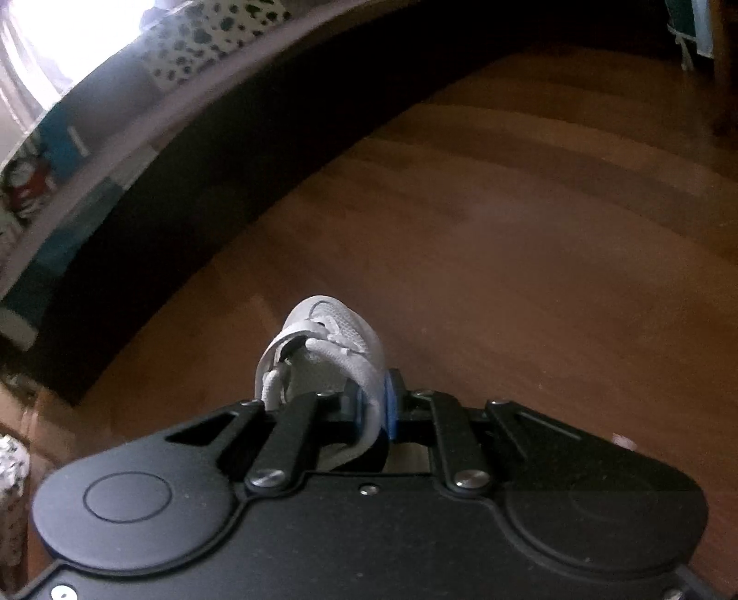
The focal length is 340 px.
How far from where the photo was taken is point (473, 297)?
1.194 feet

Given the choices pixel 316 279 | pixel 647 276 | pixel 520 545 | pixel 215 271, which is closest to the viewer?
pixel 520 545

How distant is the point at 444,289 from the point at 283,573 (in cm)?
36.7

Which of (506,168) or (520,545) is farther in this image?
(506,168)

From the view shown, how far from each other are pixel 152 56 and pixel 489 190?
67.1 centimetres

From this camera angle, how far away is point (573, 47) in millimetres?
722

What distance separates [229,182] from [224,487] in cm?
66.9

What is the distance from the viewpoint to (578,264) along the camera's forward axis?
0.326 m

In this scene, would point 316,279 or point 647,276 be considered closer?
point 647,276

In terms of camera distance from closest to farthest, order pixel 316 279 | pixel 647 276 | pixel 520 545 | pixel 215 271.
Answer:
pixel 520 545
pixel 647 276
pixel 316 279
pixel 215 271

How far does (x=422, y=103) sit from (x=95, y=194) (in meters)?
0.759

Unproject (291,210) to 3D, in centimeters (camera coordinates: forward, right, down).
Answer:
(68.1, -16.4, -19.2)

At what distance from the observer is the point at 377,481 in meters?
0.058

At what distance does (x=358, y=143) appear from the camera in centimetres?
72.2

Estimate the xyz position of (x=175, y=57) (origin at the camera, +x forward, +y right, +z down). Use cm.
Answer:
(46.0, -38.0, -47.6)

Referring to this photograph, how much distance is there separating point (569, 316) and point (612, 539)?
30.7 cm

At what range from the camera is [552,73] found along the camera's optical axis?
25.25 inches

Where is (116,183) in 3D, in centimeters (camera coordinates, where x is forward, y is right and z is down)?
(48.7, -47.7, -22.4)

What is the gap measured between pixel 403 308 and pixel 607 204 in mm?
298

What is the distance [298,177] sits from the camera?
681mm

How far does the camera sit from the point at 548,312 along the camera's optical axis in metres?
0.311

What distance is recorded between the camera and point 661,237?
28.9 cm

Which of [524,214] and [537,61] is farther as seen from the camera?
[537,61]
